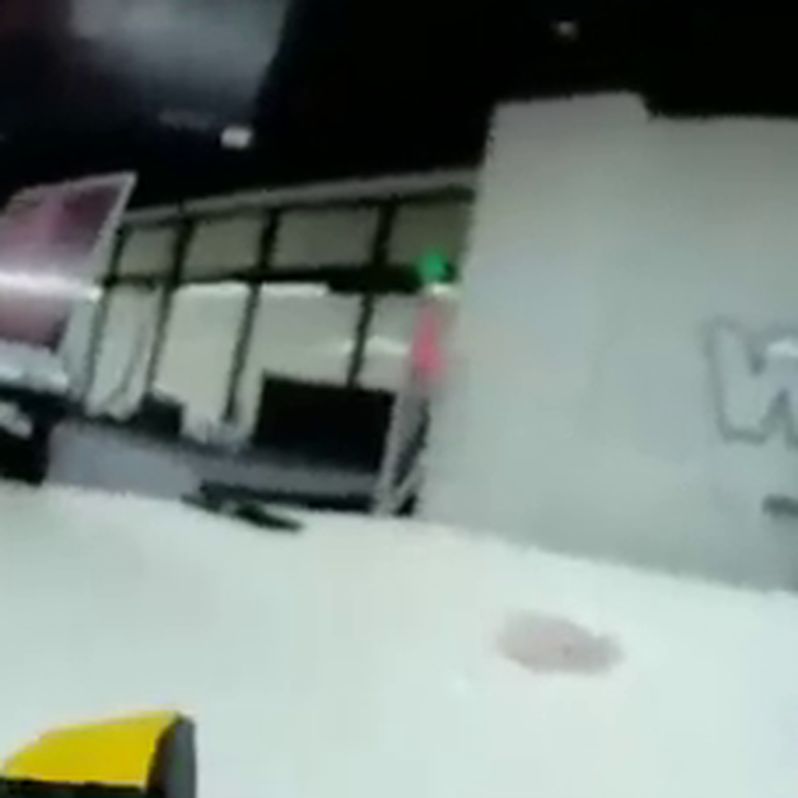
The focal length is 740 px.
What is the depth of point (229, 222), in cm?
495.2
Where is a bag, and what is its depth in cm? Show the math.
Location: (558, 642)
Endpoints: (494, 635), (622, 657)
Apparent size = √((622 − 494)² + (657 − 635)²) = 130 px
Physical size ≈ 9.3 cm
Distance = focal length × physical size / apparent size = 740 × 9.3 / 130 = 52.9 cm
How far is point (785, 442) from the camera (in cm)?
279.2
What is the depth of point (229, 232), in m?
4.937
